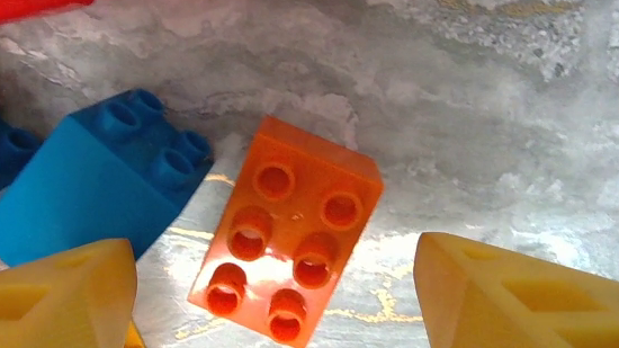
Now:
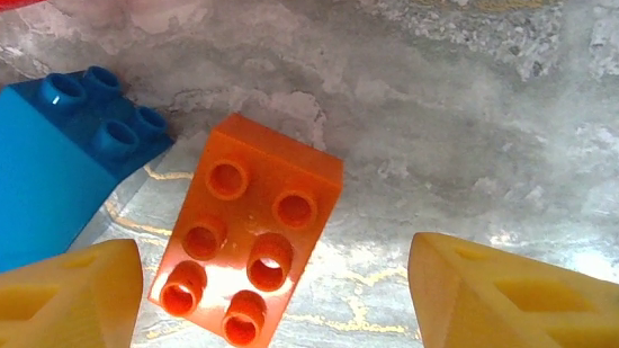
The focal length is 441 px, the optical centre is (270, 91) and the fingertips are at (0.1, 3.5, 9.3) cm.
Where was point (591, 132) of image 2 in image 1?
[607, 128]
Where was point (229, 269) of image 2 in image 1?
[273, 269]
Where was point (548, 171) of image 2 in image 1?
[567, 166]
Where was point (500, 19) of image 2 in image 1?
[525, 23]
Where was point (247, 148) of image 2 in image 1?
[292, 151]
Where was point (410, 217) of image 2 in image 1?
[438, 212]
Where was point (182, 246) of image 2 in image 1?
[227, 247]
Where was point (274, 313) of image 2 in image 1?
[315, 309]
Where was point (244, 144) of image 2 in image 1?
[290, 147]
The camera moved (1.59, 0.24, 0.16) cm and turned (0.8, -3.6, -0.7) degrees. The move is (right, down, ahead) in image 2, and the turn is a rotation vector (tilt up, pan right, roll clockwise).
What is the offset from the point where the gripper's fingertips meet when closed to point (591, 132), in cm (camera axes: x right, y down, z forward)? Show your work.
In image 1: (607, 128)
Lens distortion: small
Corrected for the turn = (607, 128) rotated by (-0.8, 3.6, 0.7) degrees = (653, 141)
Shift in x = 653 − 591 = 62 px
Pixels from centre = 653 − 270 = 383 px
Depth = (focal length × move right − pixels from centre × move ahead) ÷ shift = (441 × 1.59 − 383 × 0.16) ÷ 62 = (701.19 − 61.28) ÷ 62 = 639.91 ÷ 62 = 10.3 cm
Right of the camera = (x − centre x) × depth ÷ focal length = (591 − 270) × 10.3 ÷ 441 = 7.5 cm
Down from the camera = (y − centre y) × depth ÷ focal length = (132 − 91) × 10.3 ÷ 441 = 1.0 cm
From the fingertips = (right, down, depth) − fingertips = (7.5, 1.0, 10.3) − (0.1, 3.5, 9.3) = (7.4, -2.5, 1.0) cm
Between the fingers? no
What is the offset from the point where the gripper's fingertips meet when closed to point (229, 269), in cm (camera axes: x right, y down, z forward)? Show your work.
In image 1: (273, 269)
Lens distortion: small
Corrected for the turn = (273, 269) rotated by (-0.8, 3.6, 0.7) degrees = (299, 277)
Shift in x = 299 − 229 = 70 px
Pixels from centre = 299 − 270 = 29 px
Depth = (focal length × move right − pixels from centre × move ahead) ÷ shift = (441 × 1.59 − 29 × 0.16) ÷ 70 = (701.19 − 4.64) ÷ 70 = 696.55 ÷ 70 = 10.0 cm
Right of the camera = (x − centre x) × depth ÷ focal length = (229 − 270) × 10.0 ÷ 441 = -0.9 cm
Down from the camera = (y − centre y) × depth ÷ focal length = (269 − 91) × 10.0 ÷ 441 = 4.0 cm
From the fingertips = (right, down, depth) − fingertips = (-0.9, 4.0, 10.0) − (0.1, 3.5, 9.3) = (-1.0, 0.5, 0.7) cm
Between the fingers? yes
